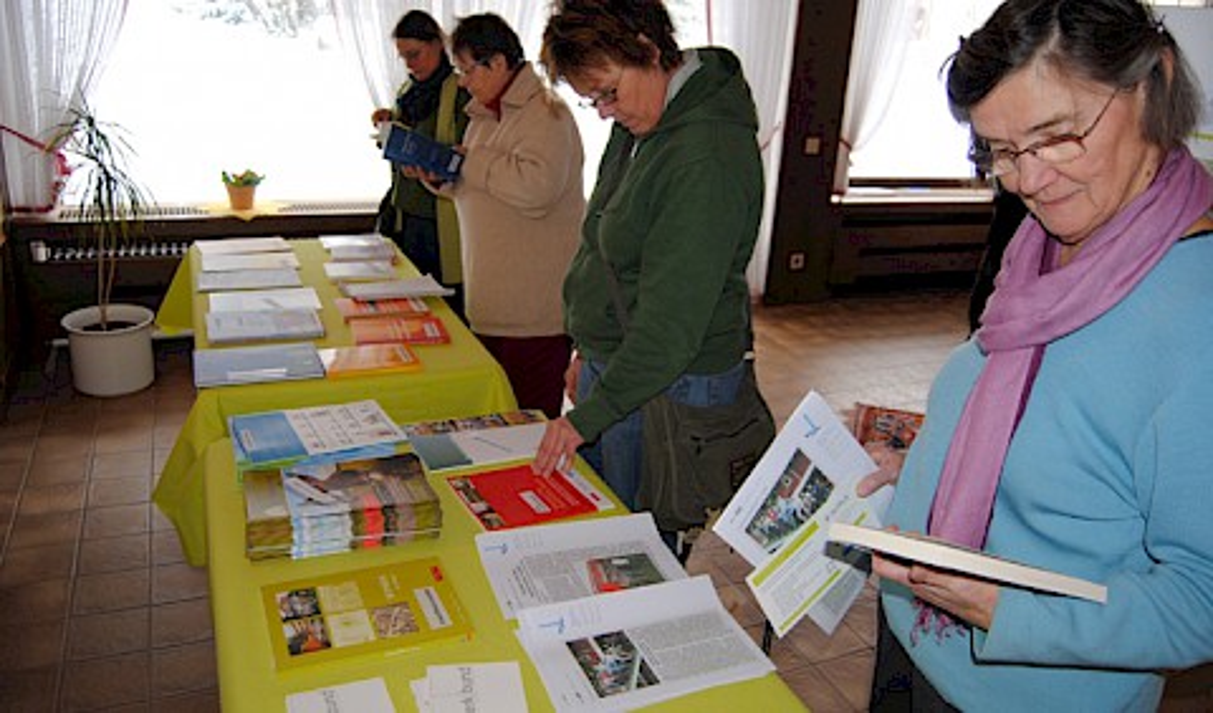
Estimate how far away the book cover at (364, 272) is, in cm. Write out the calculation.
Edges: (325, 273), (396, 270)
Physical span ≈ 20.9 cm
Span in the image = sqrt((396 - 325)^2 + (273 - 270)^2) = 71 px
Focal length ≈ 900 px
Depth = focal length * physical span / span in the image = 900 * 20.9 / 71 = 264.9 cm
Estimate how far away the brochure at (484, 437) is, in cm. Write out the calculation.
Edges: (410, 447), (543, 432)
Physical span ≈ 24.5 cm
Span in the image = sqrt((543 - 410)^2 + (447 - 432)^2) = 134 px
Depth = focal length * physical span / span in the image = 900 * 24.5 / 134 = 164.6 cm
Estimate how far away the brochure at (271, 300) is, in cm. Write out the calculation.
Edges: (208, 300), (319, 298)
Physical span ≈ 28.5 cm
Span in the image = sqrt((319 - 208)^2 + (300 - 298)^2) = 111 px
Depth = focal length * physical span / span in the image = 900 * 28.5 / 111 = 231.1 cm
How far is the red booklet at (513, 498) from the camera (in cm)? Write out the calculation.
Edges: (448, 479), (597, 510)
Physical span ≈ 24.6 cm
Span in the image = sqrt((597 - 448)^2 + (510 - 479)^2) = 152 px
Depth = focal length * physical span / span in the image = 900 * 24.6 / 152 = 145.7 cm
